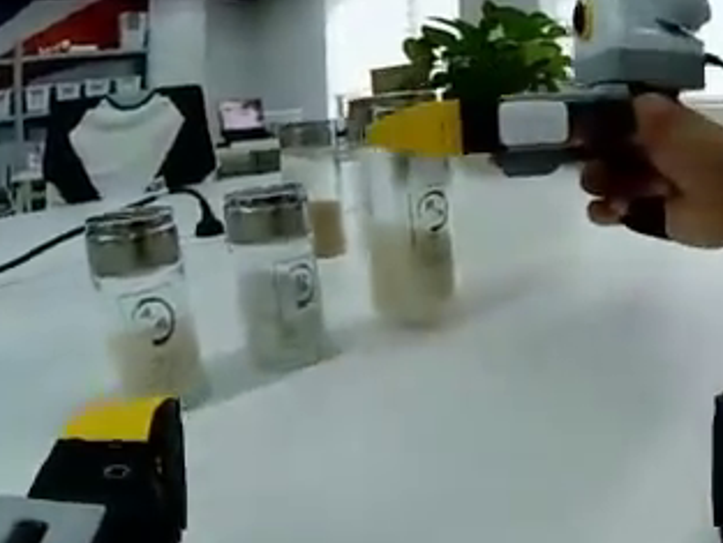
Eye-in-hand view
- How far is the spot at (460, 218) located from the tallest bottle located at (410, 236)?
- They're about 313 millimeters apart.
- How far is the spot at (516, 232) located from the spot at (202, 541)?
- They're about 409 millimeters apart.
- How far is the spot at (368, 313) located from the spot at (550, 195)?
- They're about 443 millimeters apart.
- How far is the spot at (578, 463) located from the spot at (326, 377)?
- They're about 125 millimeters apart.
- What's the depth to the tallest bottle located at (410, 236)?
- It's 252 millimeters away.
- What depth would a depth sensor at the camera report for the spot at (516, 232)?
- 464 millimeters or so.
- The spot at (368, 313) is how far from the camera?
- Its depth is about 307 millimeters.
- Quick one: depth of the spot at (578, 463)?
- It's 150 millimeters away.
